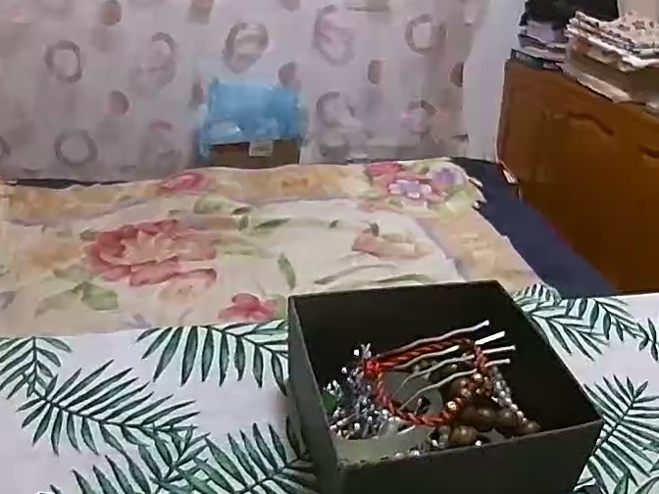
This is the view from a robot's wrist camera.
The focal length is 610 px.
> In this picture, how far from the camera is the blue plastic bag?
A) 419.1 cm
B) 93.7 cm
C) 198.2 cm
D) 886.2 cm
C
